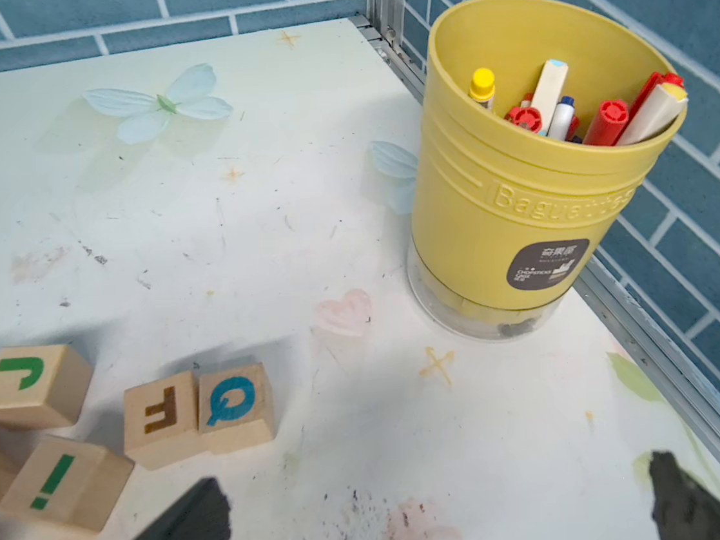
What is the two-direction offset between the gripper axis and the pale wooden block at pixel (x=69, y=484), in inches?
6.2in left, then 3.2in down
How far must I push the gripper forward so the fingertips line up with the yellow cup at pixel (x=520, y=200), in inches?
about 4.3in
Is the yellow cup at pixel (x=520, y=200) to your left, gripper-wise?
no
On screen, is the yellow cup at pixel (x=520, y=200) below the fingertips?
no
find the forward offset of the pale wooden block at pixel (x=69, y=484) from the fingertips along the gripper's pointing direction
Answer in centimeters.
about 5.8cm
